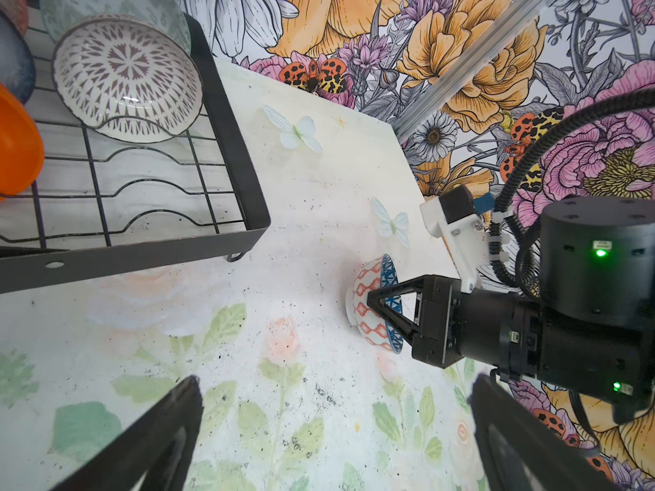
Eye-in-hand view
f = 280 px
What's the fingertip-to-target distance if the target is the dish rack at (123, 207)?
0.261 meters

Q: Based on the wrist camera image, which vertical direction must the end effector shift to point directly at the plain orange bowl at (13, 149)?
up

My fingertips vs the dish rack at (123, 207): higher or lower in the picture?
lower

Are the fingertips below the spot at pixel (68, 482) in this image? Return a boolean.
false

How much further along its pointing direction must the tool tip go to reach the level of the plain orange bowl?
0.136 meters

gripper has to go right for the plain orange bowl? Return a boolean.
false

